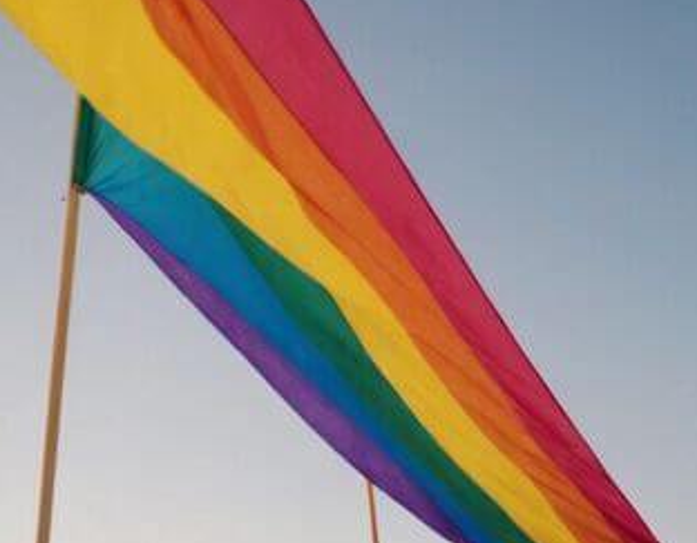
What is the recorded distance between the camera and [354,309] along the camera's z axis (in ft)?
17.2

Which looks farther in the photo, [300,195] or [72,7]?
[300,195]

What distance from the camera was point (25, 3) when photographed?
2.99m

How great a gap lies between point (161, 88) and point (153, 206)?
5.12 feet

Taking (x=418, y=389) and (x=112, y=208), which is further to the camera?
(x=418, y=389)

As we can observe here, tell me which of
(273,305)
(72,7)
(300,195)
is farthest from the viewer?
(273,305)

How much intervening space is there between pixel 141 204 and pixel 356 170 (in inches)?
50.3

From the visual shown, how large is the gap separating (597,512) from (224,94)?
4693mm

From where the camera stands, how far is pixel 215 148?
3.53 m

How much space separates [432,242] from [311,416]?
2.79 m

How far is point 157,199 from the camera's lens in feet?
15.7

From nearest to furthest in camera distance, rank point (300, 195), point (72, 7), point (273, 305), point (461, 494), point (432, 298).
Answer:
point (72, 7), point (300, 195), point (432, 298), point (273, 305), point (461, 494)

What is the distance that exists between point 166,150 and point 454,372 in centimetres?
248

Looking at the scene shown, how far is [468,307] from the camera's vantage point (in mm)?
4939

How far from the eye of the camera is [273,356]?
6.32 metres

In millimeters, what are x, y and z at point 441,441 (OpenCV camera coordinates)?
(570, 1052, 6474)

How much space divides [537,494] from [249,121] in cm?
412

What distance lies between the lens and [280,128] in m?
3.63

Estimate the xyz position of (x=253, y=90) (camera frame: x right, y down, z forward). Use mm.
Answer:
(-326, -621, 3515)

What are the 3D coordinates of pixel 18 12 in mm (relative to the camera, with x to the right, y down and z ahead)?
(-979, -771, 2996)

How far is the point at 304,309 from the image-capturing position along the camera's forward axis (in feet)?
18.4

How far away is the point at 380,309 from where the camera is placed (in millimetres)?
4662

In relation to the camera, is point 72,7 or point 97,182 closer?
point 72,7
